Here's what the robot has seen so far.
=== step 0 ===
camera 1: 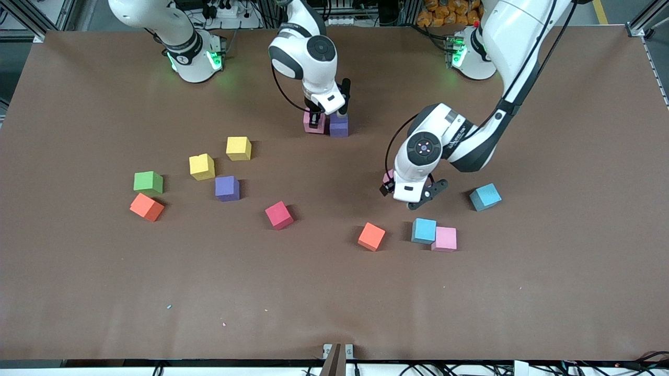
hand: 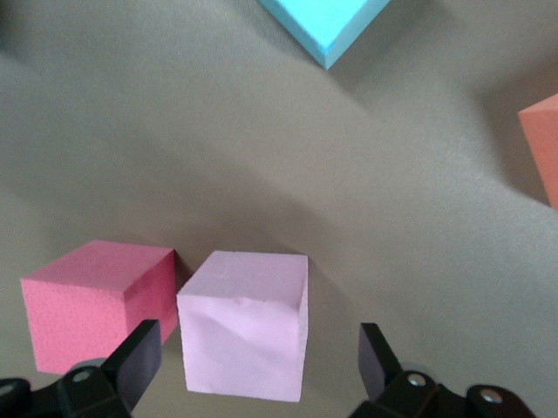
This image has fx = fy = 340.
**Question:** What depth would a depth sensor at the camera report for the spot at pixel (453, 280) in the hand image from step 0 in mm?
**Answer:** 207 millimetres.

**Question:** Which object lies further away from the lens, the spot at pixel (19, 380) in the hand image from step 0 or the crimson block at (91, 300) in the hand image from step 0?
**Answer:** The crimson block at (91, 300) in the hand image from step 0.

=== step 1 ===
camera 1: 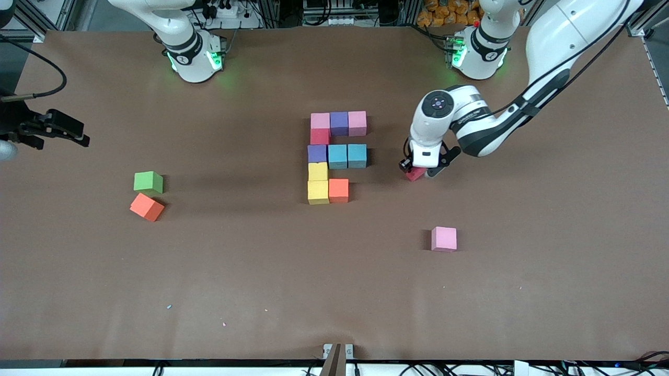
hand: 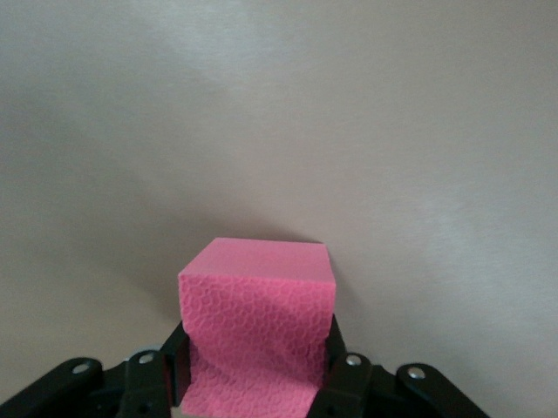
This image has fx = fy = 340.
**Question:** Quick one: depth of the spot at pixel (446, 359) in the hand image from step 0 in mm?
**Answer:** 222 millimetres.

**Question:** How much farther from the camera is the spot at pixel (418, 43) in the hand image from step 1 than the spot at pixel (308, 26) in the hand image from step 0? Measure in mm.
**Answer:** 40 millimetres.

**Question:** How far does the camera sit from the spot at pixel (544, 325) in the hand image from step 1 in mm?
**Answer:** 182 millimetres.

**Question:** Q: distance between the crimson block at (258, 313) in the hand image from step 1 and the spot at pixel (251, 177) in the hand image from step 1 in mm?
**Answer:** 80 millimetres.

